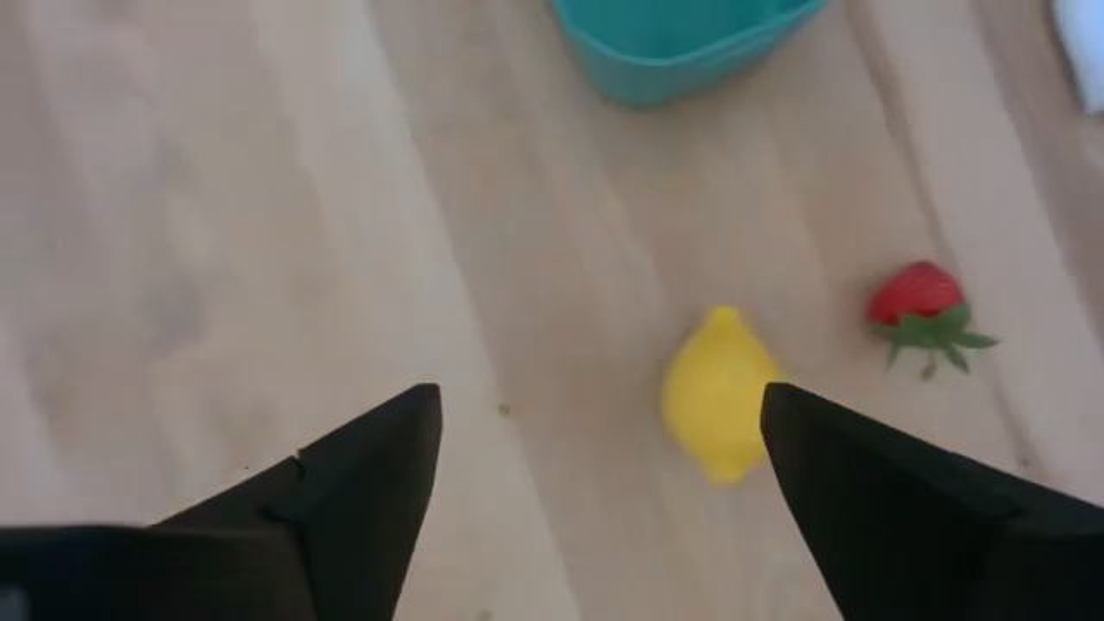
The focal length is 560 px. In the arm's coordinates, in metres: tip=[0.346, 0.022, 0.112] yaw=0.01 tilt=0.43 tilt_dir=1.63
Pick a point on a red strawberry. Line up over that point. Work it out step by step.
Red strawberry: pixel (918, 313)
Going straight down, the gripper lands at: (589, 387)
Error right in the image ≈ 0.118 m
Error up in the image ≈ 0.027 m
Image right, in the arm's axes = (cos(yaw), sin(yaw)) = (cos(0.01), sin(0.01)) = (1.000, 0.010)
Image up, in the arm's axes = (-sin(yaw), cos(yaw)) = (-0.010, 1.000)
Move = error right × image right + error up × image up = 0.118 × (1.000, 0.010) + 0.027 × (-0.010, 1.000) = (0.118, 0.028) m
Target = tip + move = (0.346, 0.022) + (0.118, 0.028) = (0.464, 0.050) m
Distance to move = √(0.118² + 0.028²) = 0.121 m
Already lined up (within 0.02 m)? 0.121 ≥ 0.02, so no
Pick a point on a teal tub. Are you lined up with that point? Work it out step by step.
Teal tub: pixel (661, 68)
Going straight down, the gripper lands at: (589, 387)
Error right in the image ≈ 0.022 m
Error up in the image ≈ 0.100 m
Image right, in the arm's axes = (cos(yaw), sin(yaw)) = (cos(0.01), sin(0.01)) = (1.000, 0.010)
Image up, in the arm's axes = (-sin(yaw), cos(yaw)) = (-0.010, 1.000)
Move = error right × image right + error up × image up = 0.022 × (1.000, 0.010) + 0.100 × (-0.010, 1.000) = (0.021, 0.100) m
Target = tip + move = (0.346, 0.022) + (0.021, 0.100) = (0.367, 0.122) m
Distance to move = √(0.021² + 0.100²) = 0.102 m
Lined up (within 0.02 m)? 0.102 ≥ 0.02, so no
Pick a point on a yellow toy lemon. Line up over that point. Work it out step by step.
Yellow toy lemon: pixel (721, 371)
Going straight down, the gripper lands at: (589, 387)
Error right in the image ≈ 0.046 m
Error up in the image ≈ 0.007 m
Image right, in the arm's axes = (cos(yaw), sin(yaw)) = (cos(0.01), sin(0.01)) = (1.000, 0.010)
Image up, in the arm's axes = (-sin(yaw), cos(yaw)) = (-0.010, 1.000)
Move = error right × image right + error up × image up = 0.046 × (1.000, 0.010) + 0.007 × (-0.010, 1.000) = (0.046, 0.007) m
Target = tip + move = (0.346, 0.022) + (0.046, 0.007) = (0.392, 0.029) m
Distance to move = √(0.046² + 0.007²) = 0.047 m
Already lined up (within 0.02 m)? 0.047 ≥ 0.02, so no
